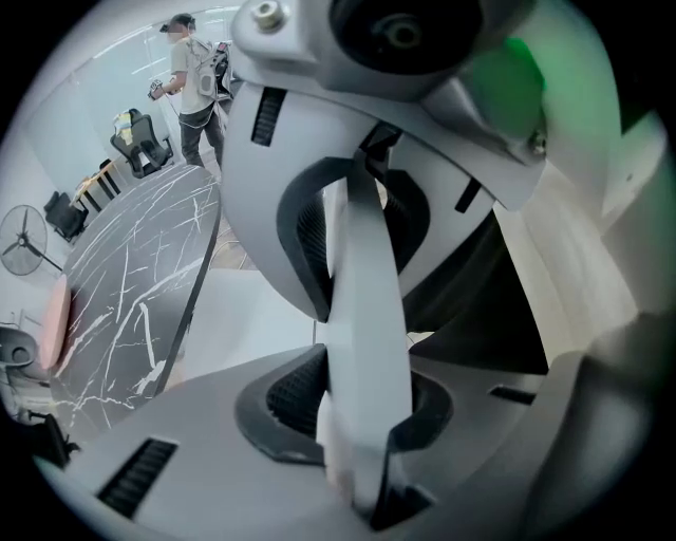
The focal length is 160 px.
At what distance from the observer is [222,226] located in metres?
1.097

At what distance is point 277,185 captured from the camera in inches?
1.84

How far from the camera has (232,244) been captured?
40.37 inches

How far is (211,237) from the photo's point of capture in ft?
0.683

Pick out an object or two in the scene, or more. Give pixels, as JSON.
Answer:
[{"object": "thin white backrest panel", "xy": [363, 359]}]

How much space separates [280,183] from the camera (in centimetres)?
4.6

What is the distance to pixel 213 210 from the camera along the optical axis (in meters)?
0.235

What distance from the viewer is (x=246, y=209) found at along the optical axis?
0.052m
